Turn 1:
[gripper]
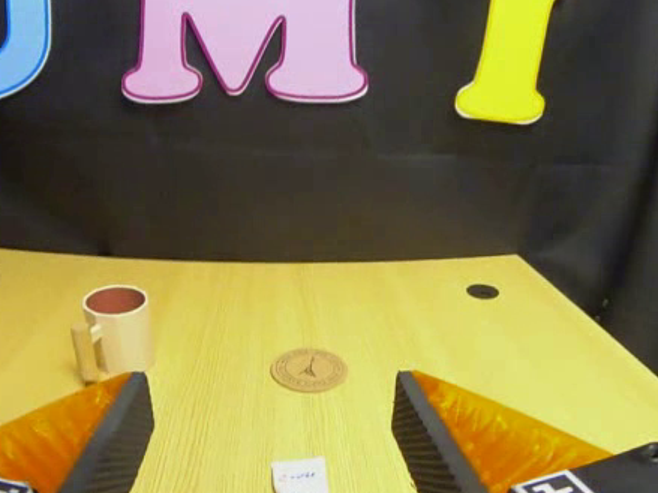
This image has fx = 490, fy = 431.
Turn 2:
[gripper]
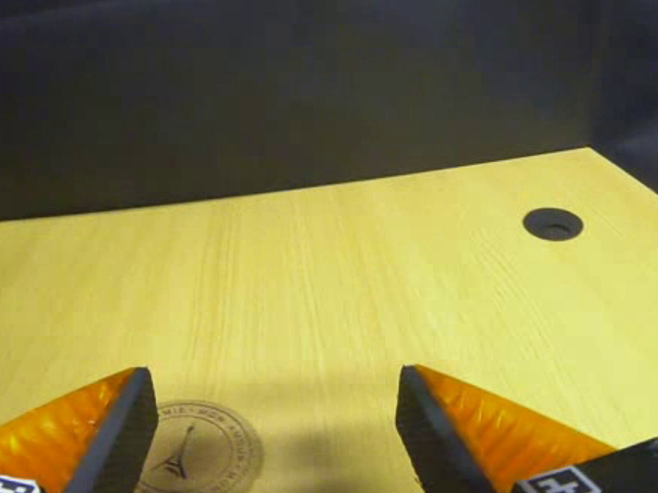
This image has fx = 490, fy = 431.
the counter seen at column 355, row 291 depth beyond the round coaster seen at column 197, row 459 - 4.8 in
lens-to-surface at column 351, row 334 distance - 13.0 in
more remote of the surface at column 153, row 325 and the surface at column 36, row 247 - the surface at column 36, row 247
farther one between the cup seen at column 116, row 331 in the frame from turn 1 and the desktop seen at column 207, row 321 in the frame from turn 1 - the desktop
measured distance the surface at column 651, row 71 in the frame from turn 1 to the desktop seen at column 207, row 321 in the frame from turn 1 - 37.3 in
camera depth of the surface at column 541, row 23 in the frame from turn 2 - 15.4 in
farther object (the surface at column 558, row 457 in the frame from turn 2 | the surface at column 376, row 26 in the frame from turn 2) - the surface at column 376, row 26 in the frame from turn 2
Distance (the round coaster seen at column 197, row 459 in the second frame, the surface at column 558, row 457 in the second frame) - 8.4 in
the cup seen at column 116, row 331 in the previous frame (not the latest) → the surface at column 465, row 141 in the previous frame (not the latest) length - 24.3 in
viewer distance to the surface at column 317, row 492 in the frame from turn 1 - 15.1 in
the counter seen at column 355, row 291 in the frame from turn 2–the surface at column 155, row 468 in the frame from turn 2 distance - 8.1 in
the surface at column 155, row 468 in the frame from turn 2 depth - 9.4 in
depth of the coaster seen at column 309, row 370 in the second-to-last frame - 22.7 in
